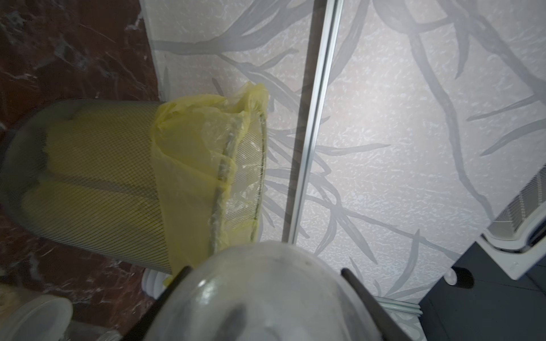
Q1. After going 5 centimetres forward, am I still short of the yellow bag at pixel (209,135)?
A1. Yes

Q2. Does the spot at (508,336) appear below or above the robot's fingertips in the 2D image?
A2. Below

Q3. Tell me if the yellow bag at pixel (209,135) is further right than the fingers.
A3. No

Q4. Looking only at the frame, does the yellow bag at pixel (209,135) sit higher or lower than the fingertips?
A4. Higher

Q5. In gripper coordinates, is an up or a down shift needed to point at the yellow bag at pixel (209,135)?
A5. Up

